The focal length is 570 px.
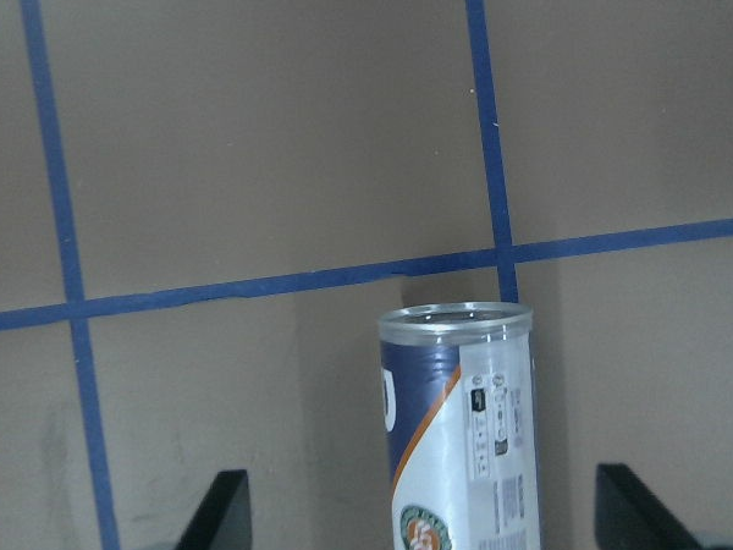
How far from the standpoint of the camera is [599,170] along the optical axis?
1.016 ft

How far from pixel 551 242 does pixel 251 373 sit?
0.18 m

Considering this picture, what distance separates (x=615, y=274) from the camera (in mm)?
313

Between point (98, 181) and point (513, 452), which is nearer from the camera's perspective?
point (513, 452)

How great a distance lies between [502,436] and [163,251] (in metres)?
0.20

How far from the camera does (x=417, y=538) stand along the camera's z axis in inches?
10.10

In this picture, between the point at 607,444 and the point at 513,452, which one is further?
the point at 607,444

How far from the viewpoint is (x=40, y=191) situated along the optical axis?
30.3 centimetres

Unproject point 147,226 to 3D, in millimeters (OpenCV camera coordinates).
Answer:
(-117, -26, 306)

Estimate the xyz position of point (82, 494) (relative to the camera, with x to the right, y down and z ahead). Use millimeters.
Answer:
(-156, 121, 314)

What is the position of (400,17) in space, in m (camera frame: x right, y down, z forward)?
(0.018, -0.137, 0.302)

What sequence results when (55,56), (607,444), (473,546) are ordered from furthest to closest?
(607,444), (55,56), (473,546)

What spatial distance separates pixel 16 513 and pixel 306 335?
18.8cm

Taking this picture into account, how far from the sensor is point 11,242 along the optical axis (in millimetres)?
304

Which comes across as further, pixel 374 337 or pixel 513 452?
pixel 374 337

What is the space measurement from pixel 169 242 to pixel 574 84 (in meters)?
0.23

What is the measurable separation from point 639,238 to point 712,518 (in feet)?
0.56

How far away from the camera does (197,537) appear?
0.11 meters

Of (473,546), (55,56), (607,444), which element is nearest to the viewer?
(473,546)

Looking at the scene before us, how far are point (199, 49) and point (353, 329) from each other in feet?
0.56

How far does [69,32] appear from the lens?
29.9 centimetres

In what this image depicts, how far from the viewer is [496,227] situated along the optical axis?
1.018 ft

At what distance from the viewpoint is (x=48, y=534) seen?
1.032ft
